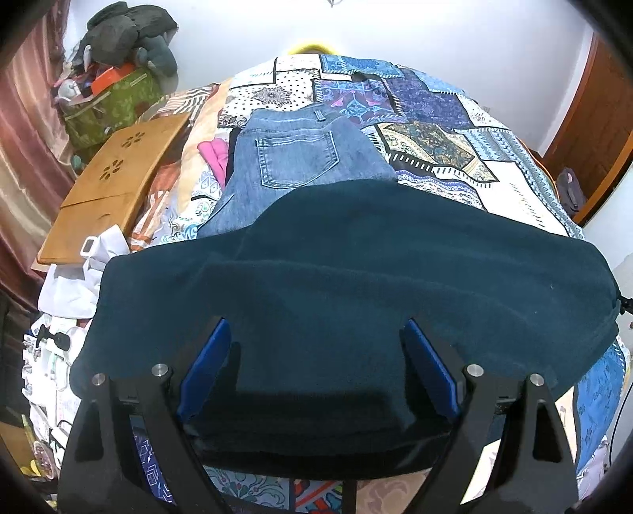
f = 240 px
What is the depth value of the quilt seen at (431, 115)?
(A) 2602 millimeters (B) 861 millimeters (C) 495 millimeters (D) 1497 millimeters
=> (C)
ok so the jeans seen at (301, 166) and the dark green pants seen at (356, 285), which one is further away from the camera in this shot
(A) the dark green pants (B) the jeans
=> (B)
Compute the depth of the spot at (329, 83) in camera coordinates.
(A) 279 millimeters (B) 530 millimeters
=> (B)
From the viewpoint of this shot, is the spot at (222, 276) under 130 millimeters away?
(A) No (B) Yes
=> (A)
